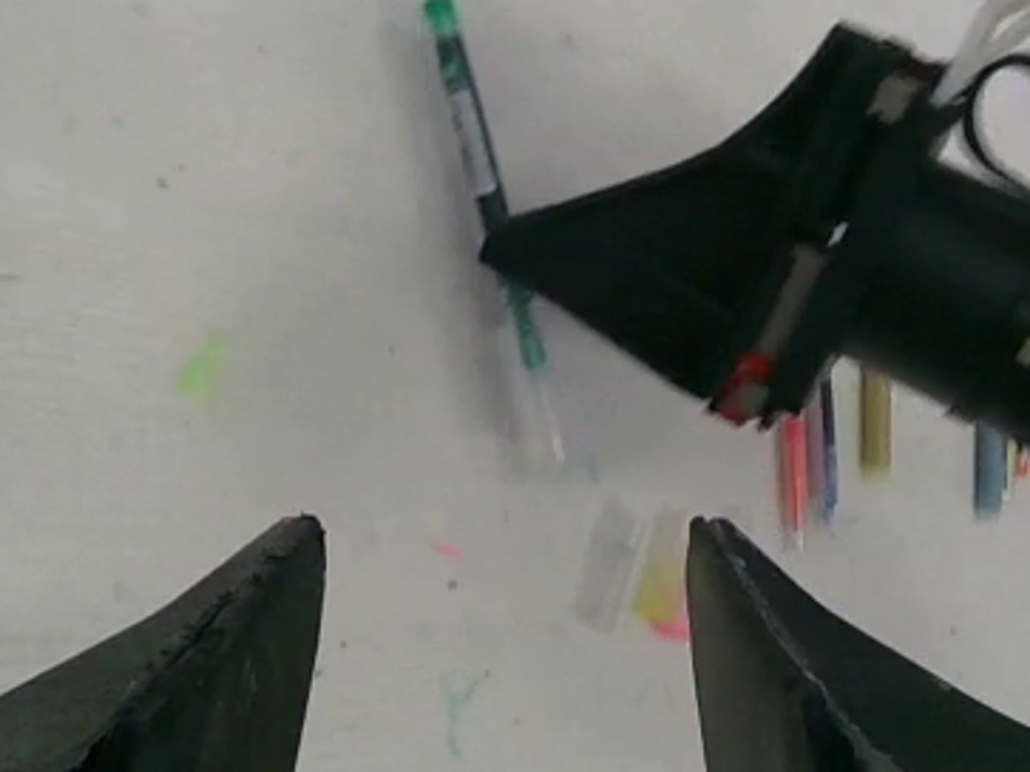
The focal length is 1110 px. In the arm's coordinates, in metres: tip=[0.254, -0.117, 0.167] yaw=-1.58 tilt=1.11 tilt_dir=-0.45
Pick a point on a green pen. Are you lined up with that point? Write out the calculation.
Green pen: pixel (526, 356)
Going straight down, the gripper lands at: (85, 488)
Error right in the image ≈ 0.139 m
Error up in the image ≈ 0.041 m
Image right, in the arm's axes = (cos(yaw), sin(yaw)) = (cos(-1.58), sin(-1.58)) = (-0.009, -1.000)
Image up, in the arm's axes = (-sin(yaw), cos(yaw)) = (1.000, -0.009)
Move = error right × image right + error up × image up = 0.139 × (-0.009, -1.000) + 0.041 × (1.000, -0.009) = (0.040, -0.139) m
Goal = tip + move = (0.254, -0.117) + (0.040, -0.139) = (0.294, -0.256) m
Distance to move = √(0.040² + (-0.139)²) = 0.145 m
Lined up (within 0.02 m)? 0.145 ≥ 0.02, so no
